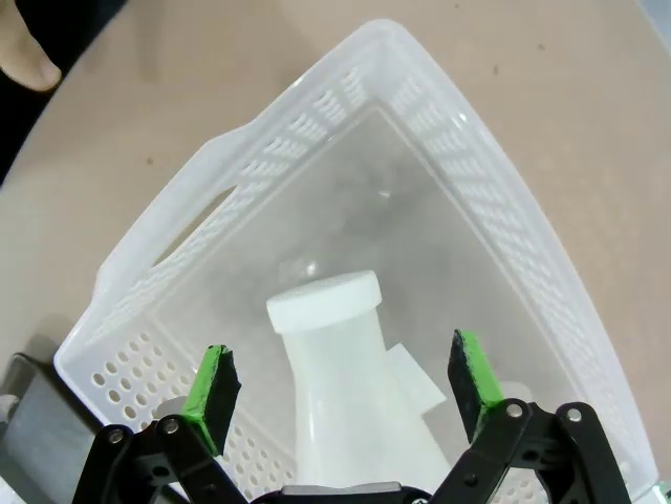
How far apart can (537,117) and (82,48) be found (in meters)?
0.28

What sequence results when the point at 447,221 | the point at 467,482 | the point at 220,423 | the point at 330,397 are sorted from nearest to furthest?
the point at 467,482 < the point at 220,423 < the point at 330,397 < the point at 447,221

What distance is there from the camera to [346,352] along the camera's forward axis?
0.16m

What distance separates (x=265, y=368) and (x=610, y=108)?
0.843ft

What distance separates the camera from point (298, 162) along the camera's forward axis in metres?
0.18

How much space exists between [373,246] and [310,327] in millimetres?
62

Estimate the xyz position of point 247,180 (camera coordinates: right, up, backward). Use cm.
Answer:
(-3.6, 3.3, -15.0)

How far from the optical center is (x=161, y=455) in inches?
3.32

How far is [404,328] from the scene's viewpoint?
0.21m

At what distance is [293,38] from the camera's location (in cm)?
17.2

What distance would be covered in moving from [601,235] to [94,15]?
343 millimetres

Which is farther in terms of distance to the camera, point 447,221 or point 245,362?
point 245,362

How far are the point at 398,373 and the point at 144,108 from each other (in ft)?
0.70

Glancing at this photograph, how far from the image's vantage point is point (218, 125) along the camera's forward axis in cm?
18.6

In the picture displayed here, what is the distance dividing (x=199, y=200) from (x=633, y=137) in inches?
9.19

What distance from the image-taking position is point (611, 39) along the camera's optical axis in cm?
15.2

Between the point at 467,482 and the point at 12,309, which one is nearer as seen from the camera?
the point at 467,482

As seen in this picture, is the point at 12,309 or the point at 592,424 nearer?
the point at 592,424

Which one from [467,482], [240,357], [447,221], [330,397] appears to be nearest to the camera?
[467,482]

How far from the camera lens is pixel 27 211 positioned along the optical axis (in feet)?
0.69

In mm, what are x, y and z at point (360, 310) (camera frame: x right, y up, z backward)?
(10, -20, -158)

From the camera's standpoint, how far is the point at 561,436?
0.08 metres

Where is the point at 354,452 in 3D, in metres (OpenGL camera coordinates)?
(0.009, -0.085, -0.156)
